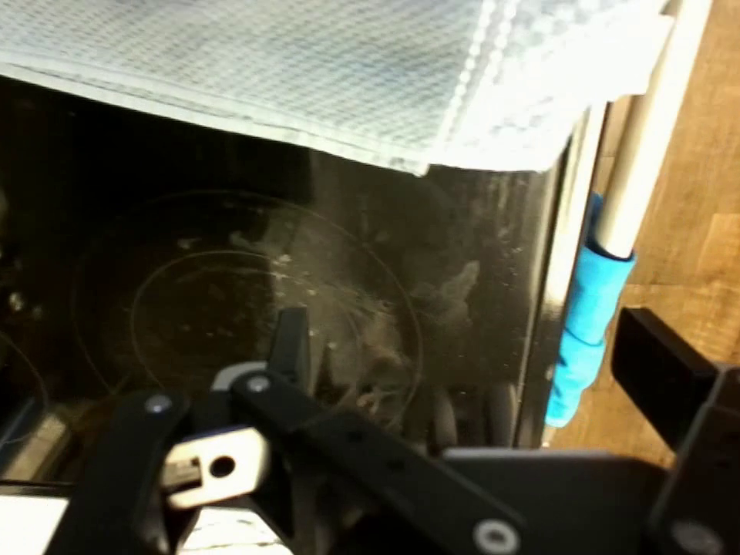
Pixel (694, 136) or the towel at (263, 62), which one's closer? The nearer one is the towel at (263, 62).
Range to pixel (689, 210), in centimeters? The camera is 126.5 centimeters from pixel (689, 210).
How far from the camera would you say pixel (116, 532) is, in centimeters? It's about 7.8 centimeters away.
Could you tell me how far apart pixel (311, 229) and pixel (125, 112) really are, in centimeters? It's about 11.3 centimeters.
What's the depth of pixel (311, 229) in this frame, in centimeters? Maybe 31.5 centimeters.
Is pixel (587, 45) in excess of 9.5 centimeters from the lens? yes
